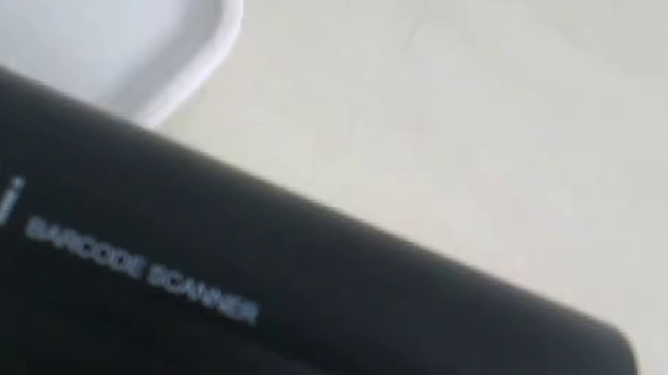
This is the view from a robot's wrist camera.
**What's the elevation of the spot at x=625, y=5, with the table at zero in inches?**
0.0 inches

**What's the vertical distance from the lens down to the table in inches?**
8.0 inches

